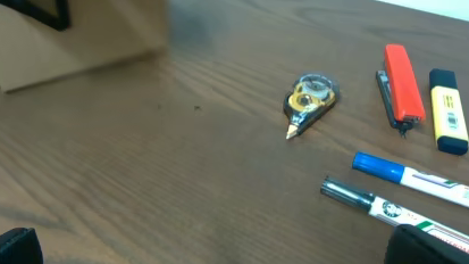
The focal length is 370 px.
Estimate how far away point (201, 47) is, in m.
0.457
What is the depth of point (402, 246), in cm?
8.7
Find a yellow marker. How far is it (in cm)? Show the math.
Position in the image: (451, 130)
Edge pixels: (433, 114), (462, 109)
Size in pixels = sqrt((462 - 433)^2 + (114 - 109)^2) = 29 px
Real size ≈ 2.8 cm
Distance = focal length * real size / size in pixels = 370 * 2.8 / 29 = 35.7 cm
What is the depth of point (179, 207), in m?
0.280
